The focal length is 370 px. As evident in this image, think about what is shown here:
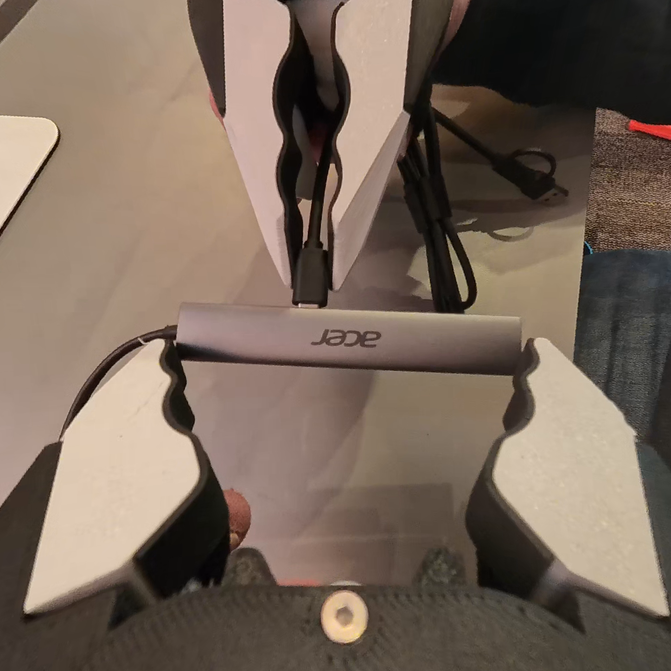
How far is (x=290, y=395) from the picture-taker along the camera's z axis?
8.36 inches

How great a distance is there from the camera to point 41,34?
419 mm

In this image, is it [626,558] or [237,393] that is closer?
[626,558]

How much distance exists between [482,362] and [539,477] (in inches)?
2.46

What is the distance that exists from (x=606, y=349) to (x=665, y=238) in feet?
3.450

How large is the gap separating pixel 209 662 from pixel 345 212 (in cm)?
12.2

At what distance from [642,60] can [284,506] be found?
0.306 metres

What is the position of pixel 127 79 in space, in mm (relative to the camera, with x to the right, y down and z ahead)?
(-187, -229, 362)

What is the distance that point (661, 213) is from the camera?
3.301ft

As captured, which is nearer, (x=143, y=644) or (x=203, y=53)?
(x=143, y=644)

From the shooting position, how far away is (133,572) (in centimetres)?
5.7

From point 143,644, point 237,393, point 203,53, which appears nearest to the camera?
point 143,644

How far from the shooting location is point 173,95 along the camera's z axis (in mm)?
342

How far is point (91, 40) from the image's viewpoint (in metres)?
0.399

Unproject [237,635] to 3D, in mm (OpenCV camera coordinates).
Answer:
(-12, 38, 45)

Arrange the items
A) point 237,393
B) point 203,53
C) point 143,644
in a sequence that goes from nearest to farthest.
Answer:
1. point 143,644
2. point 203,53
3. point 237,393

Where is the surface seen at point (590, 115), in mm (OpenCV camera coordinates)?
(177, -150, 262)

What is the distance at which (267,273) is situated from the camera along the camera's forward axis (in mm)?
250

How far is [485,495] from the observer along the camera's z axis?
67mm

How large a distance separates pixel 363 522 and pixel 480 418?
8.0cm

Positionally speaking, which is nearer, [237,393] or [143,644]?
[143,644]

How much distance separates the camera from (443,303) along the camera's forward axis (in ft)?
0.662

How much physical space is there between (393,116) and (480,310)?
0.122 m
